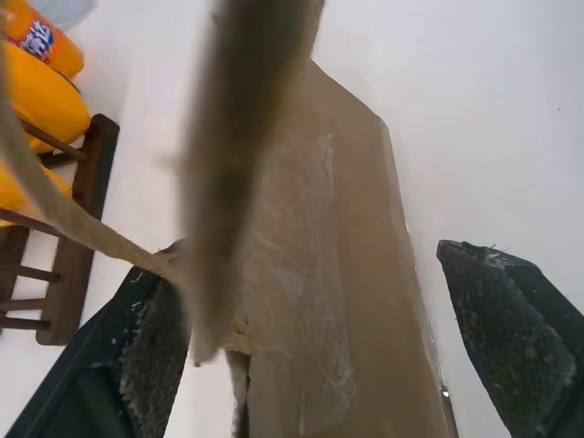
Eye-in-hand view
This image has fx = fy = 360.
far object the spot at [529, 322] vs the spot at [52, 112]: The spot at [52, 112]
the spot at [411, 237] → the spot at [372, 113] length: 86 mm
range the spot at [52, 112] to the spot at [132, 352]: 292 mm
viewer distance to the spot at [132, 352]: 63 mm
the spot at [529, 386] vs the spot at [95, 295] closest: The spot at [529, 386]
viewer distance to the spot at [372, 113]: 235 mm
